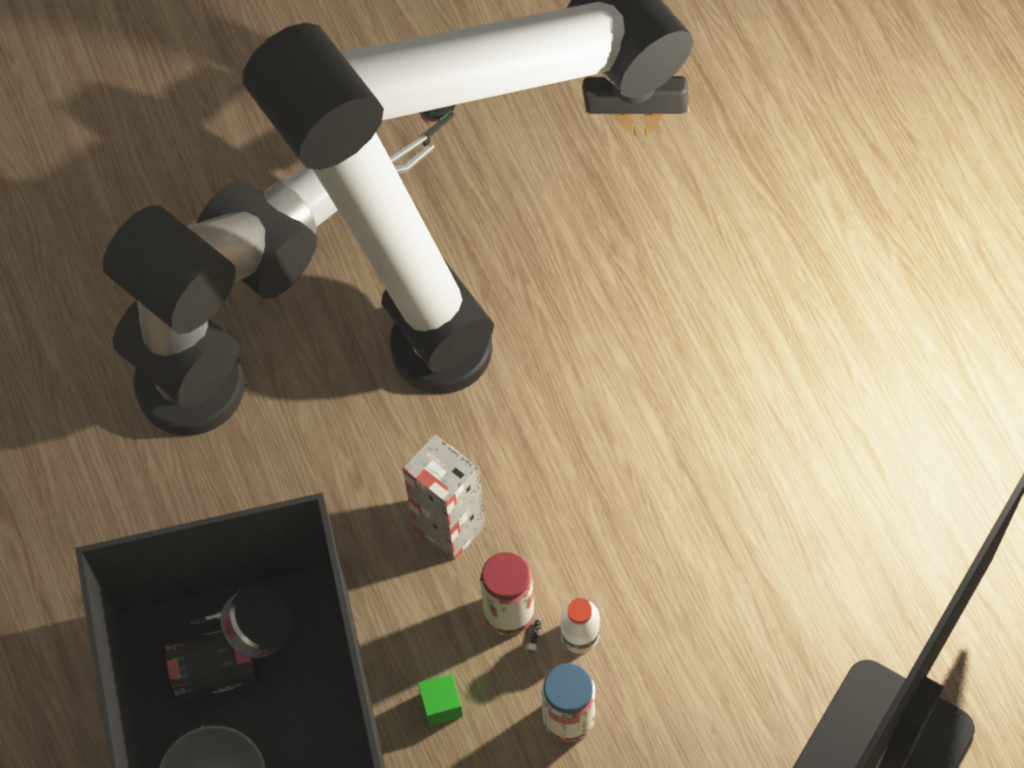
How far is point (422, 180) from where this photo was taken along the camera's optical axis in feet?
10.144

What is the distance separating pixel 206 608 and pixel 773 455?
0.759 metres

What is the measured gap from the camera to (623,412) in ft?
9.617

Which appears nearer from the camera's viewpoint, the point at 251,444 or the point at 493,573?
the point at 493,573

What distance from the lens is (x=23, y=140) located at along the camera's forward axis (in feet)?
10.296

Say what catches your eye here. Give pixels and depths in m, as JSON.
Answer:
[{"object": "bolt", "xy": [534, 638], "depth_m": 2.788}, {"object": "bottle", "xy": [579, 625], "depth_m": 2.720}]

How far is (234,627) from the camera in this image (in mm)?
2690

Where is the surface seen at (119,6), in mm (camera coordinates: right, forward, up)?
(-571, 3232, 549)

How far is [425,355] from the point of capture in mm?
2845

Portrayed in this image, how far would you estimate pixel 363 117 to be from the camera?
2.279m

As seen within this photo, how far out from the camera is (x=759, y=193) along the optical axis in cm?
306.8

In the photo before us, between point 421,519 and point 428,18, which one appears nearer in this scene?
point 421,519

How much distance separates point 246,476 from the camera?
2.907 meters

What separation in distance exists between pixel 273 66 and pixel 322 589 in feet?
2.683

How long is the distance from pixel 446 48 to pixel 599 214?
2.426ft

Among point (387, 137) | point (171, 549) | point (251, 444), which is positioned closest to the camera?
point (171, 549)

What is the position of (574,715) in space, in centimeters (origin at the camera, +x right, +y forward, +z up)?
(7.4, 264.5, -39.5)

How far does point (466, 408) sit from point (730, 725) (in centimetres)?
54.7
